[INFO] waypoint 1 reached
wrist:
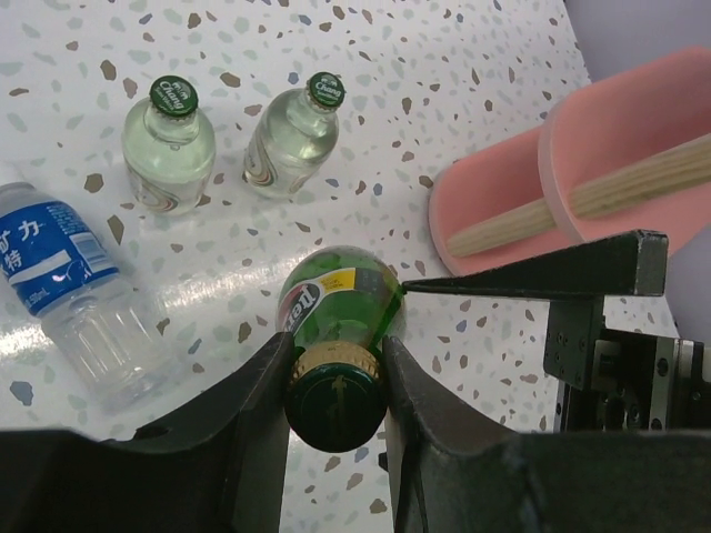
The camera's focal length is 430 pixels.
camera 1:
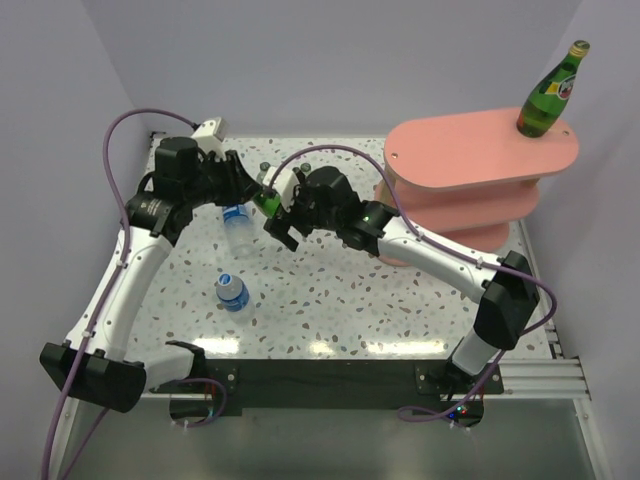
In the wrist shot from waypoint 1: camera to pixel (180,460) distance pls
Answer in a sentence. The z-distance from the camera to pixel (180,460) is 5.3 cm.
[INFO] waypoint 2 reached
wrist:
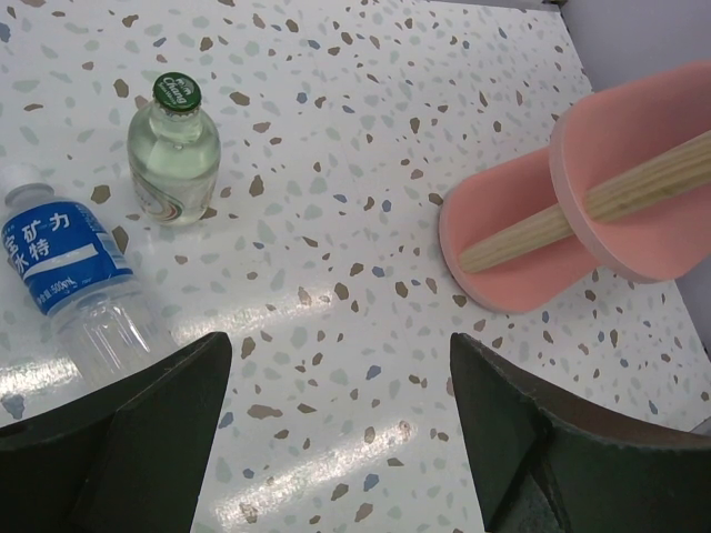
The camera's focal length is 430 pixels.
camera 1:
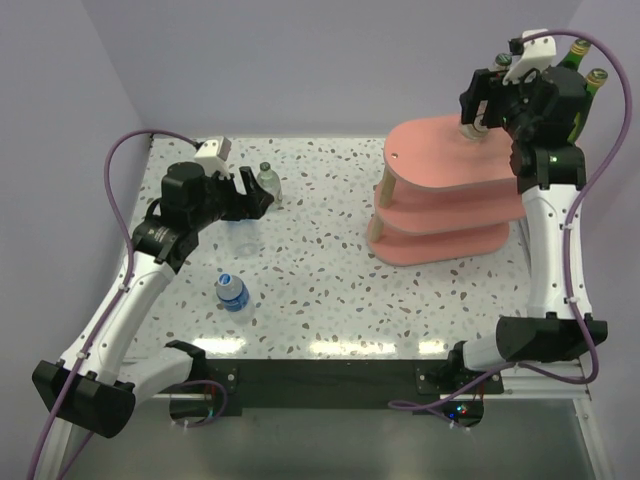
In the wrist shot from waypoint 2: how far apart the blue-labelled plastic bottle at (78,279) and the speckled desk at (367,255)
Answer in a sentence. The blue-labelled plastic bottle at (78,279) and the speckled desk at (367,255) sit about 26.9 cm from each other.
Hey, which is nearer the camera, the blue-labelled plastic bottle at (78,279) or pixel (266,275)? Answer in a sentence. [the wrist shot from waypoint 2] Of the blue-labelled plastic bottle at (78,279) and pixel (266,275), the shallower in depth is the blue-labelled plastic bottle at (78,279).
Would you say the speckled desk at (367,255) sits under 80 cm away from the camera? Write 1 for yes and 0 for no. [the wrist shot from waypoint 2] 1
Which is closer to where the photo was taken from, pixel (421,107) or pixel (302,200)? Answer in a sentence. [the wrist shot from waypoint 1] Comparing how far pixel (421,107) and pixel (302,200) are from the camera, the nearer is pixel (302,200).
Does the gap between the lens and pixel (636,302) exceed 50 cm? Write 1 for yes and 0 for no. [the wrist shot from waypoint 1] 1
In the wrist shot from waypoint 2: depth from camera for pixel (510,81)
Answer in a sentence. Pixel (510,81) is at a depth of 65.3 cm.
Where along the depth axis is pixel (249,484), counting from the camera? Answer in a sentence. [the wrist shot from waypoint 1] Measured from the camera, pixel (249,484) is 8.4 cm away.
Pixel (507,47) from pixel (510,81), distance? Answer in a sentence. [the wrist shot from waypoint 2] The segment joining pixel (507,47) and pixel (510,81) has a length of 6.6 cm.
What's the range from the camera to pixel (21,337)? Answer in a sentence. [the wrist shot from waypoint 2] Pixel (21,337) is at a depth of 33.2 cm.
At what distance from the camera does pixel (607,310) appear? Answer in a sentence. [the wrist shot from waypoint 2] The estimated depth of pixel (607,310) from the camera is 60.6 cm.
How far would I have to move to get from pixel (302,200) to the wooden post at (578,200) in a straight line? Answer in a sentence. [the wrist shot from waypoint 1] Pixel (302,200) and the wooden post at (578,200) sit about 26.7 cm from each other.
